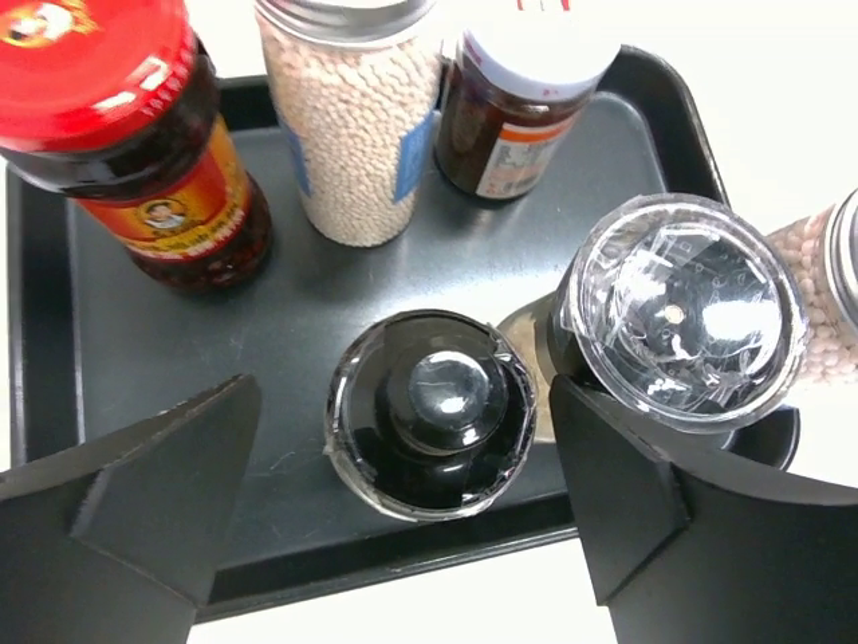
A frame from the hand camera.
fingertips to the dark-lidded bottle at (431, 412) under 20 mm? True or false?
false
